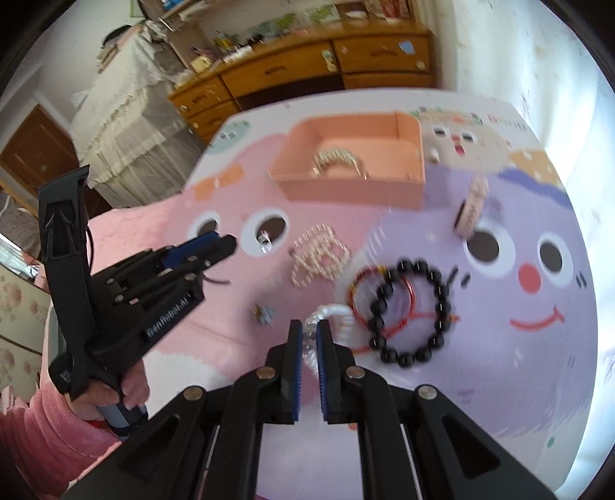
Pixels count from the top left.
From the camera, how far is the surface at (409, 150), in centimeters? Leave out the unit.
27
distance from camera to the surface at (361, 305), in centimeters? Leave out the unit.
21
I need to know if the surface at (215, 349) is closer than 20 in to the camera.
Yes.
